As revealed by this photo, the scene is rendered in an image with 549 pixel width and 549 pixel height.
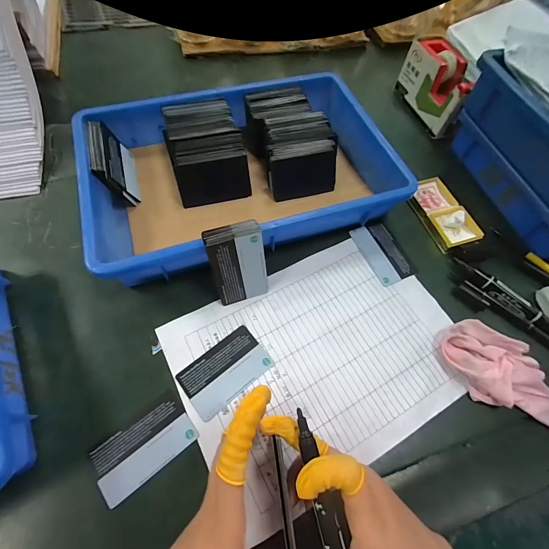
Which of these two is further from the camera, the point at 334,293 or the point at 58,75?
the point at 58,75

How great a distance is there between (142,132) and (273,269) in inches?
10.60

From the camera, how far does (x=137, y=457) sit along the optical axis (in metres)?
0.26

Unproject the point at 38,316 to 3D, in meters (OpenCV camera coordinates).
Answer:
(-0.249, 0.045, 0.311)

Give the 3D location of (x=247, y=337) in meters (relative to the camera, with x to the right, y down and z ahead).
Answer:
(-0.029, 0.067, 0.312)

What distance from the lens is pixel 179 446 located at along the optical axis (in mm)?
264

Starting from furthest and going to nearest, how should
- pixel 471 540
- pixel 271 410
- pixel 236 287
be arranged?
pixel 471 540, pixel 236 287, pixel 271 410

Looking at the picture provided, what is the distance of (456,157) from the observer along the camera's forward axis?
44.8 cm

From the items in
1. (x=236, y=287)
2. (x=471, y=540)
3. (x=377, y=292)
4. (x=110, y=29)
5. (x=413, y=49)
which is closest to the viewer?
(x=236, y=287)

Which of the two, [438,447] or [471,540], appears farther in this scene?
[471,540]

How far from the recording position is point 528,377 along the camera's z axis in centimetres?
29.4

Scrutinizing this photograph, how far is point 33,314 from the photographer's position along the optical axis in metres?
0.31

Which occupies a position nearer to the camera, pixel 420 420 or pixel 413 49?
pixel 420 420

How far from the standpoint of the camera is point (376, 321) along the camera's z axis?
329 millimetres

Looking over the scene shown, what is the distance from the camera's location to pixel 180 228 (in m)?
0.36

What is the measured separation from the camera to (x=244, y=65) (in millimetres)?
546

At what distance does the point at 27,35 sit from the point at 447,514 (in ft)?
2.57

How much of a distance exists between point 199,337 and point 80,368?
115 millimetres

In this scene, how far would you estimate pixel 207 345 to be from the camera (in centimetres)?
30.6

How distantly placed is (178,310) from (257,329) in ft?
0.29

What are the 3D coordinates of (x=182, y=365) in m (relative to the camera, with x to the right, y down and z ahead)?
(-0.092, 0.091, 0.295)

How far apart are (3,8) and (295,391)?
58.8 cm

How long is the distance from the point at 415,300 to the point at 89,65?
2.129ft
